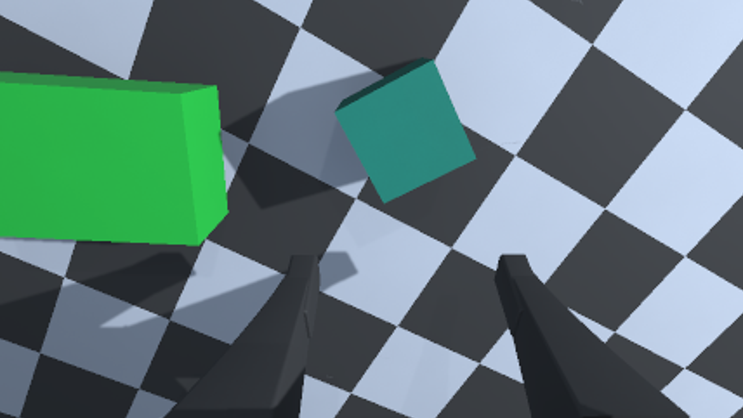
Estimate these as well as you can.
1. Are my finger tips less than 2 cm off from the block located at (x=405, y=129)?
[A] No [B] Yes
A
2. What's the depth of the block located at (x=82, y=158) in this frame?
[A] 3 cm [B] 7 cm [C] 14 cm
C
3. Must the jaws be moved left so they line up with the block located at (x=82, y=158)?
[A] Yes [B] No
A
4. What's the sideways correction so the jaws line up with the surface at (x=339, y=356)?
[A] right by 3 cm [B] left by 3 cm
B
